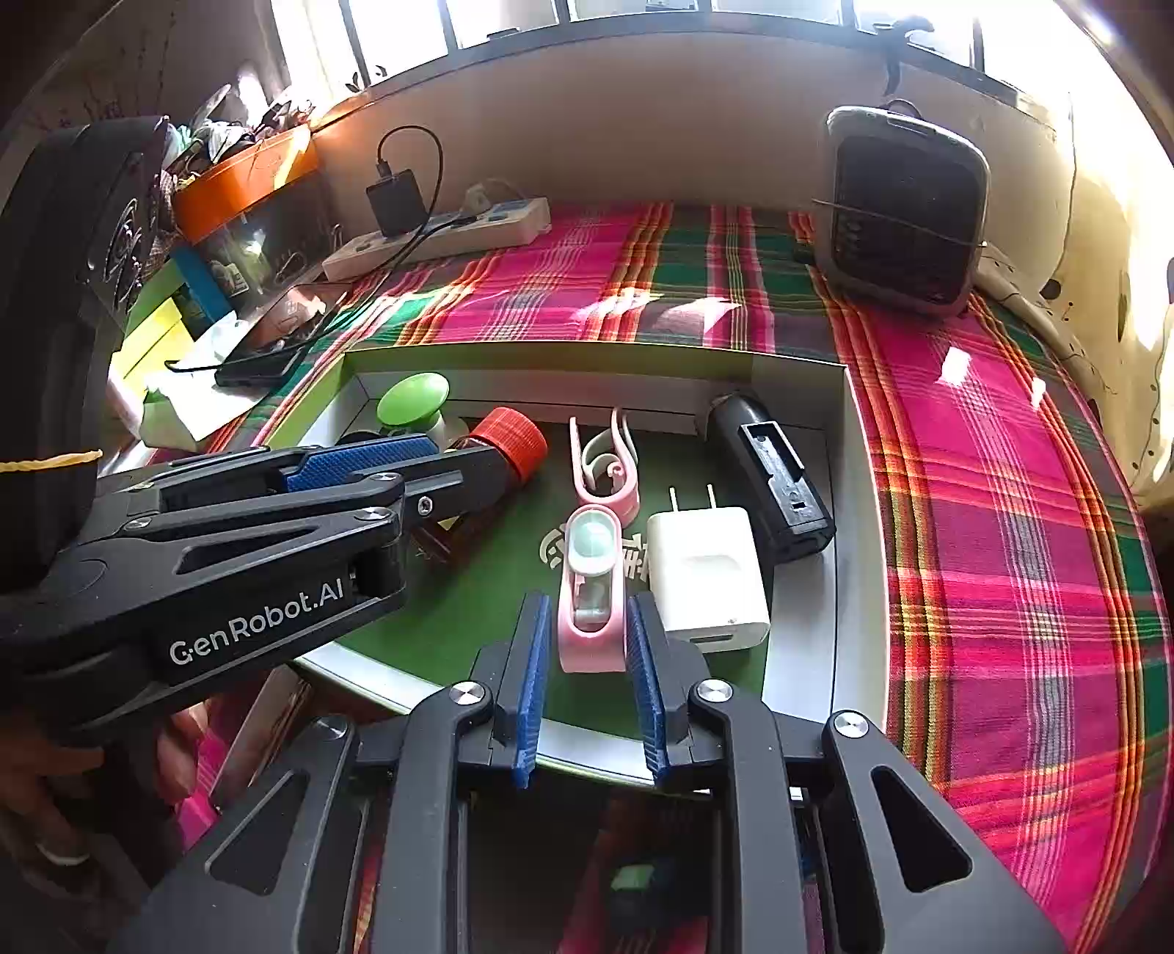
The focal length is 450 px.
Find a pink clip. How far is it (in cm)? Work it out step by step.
Pixel: (609, 452)
Edge pixels: (572, 470), (636, 466)
Apparent span = sqrt((636 - 572)^2 + (470 - 466)^2) = 64 px
Physical span ≈ 2.2 cm
Distance = focal length * physical span / apparent span = 450 * 2.2 / 64 = 15.5 cm
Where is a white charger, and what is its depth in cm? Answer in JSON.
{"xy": [703, 558], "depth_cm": 12.5}
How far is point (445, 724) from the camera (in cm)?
6.8
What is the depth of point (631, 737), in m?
0.116
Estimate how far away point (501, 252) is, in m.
0.356
